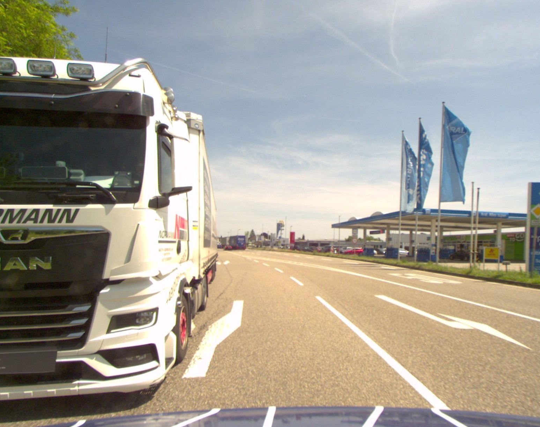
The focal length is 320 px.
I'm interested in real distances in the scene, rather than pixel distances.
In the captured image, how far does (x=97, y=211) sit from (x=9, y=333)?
53.2 inches

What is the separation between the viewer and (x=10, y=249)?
2.82m

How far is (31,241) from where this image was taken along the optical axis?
283 centimetres

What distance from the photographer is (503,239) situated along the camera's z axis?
45.3 metres

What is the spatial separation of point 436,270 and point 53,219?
17680 millimetres

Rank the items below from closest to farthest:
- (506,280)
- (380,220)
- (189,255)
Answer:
1. (189,255)
2. (506,280)
3. (380,220)

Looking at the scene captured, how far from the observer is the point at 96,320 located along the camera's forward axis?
2.85 m

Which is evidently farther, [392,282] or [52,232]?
[392,282]

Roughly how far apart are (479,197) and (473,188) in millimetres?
612

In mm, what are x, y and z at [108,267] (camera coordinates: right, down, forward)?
(-1489, 500, 2910)

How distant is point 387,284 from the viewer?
12365mm

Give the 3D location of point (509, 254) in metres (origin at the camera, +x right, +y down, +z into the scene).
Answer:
(33.88, 5.90, 44.01)

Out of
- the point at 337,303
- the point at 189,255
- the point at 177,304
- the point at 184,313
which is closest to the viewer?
the point at 177,304

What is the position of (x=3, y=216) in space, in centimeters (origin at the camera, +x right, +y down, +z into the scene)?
(-237, 4, 287)

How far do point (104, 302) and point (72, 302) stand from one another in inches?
10.3

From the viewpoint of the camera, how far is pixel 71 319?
9.64 feet

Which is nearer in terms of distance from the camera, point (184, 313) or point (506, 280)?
point (184, 313)

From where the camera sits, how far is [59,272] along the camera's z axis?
9.23 feet

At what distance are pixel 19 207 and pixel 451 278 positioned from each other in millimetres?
16380

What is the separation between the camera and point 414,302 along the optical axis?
8.64m

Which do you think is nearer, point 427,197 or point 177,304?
point 177,304

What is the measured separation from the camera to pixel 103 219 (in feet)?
9.51

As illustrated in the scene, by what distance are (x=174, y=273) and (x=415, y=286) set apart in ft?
34.8
